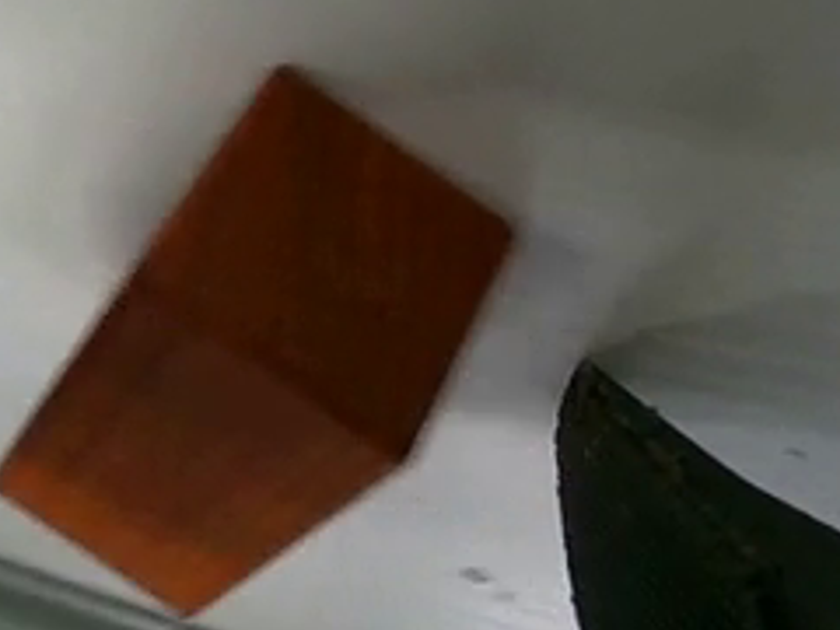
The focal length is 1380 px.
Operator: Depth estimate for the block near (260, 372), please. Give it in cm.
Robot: The block near (260, 372) sits about 12.6cm away.
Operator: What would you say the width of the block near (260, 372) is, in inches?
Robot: 1.2in
